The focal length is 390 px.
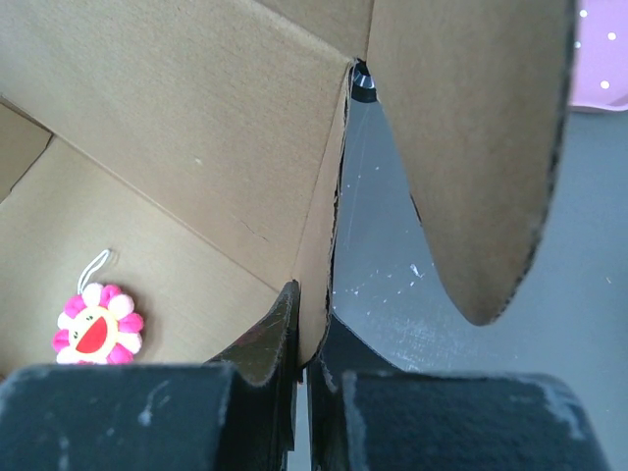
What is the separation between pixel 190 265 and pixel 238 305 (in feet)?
0.166

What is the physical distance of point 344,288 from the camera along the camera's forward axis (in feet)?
0.980

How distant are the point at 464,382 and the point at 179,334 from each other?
11.65 inches

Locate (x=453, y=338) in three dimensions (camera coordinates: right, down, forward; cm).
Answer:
(10.6, 7.5, 29.0)

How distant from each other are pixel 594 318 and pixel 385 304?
0.158 m

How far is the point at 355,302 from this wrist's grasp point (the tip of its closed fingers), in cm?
15.5

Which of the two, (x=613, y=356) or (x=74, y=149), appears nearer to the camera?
(x=613, y=356)

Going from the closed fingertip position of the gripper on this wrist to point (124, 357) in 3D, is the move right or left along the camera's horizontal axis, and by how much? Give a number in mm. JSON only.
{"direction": "left", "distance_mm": 135}

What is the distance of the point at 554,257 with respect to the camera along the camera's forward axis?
0.296 meters

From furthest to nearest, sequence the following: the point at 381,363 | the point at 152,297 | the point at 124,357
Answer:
the point at 152,297
the point at 124,357
the point at 381,363

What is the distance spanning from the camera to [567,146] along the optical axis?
1.014ft

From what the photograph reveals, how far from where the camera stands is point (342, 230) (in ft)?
1.004

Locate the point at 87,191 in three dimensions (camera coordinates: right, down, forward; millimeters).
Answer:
(-189, -39, 319)

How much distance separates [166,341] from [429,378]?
0.299 meters

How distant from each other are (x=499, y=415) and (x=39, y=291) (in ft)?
1.194

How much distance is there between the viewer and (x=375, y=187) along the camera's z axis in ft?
1.018

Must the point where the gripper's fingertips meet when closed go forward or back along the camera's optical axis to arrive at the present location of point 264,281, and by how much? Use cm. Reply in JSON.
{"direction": "forward", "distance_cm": 14.9}

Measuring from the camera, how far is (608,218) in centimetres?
29.9

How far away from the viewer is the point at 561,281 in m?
0.293

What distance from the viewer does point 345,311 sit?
0.296 meters

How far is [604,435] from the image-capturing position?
27.5 cm

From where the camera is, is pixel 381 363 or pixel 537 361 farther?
pixel 537 361

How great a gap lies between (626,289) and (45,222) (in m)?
0.465

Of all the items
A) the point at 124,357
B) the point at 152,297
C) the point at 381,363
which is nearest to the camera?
the point at 381,363

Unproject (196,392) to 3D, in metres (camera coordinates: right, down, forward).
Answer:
(-0.010, 0.013, 0.032)

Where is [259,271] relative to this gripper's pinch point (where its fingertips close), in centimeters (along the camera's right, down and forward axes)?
(-3.7, 0.4, 13.6)

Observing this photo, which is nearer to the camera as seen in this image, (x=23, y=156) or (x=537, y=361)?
(x=537, y=361)
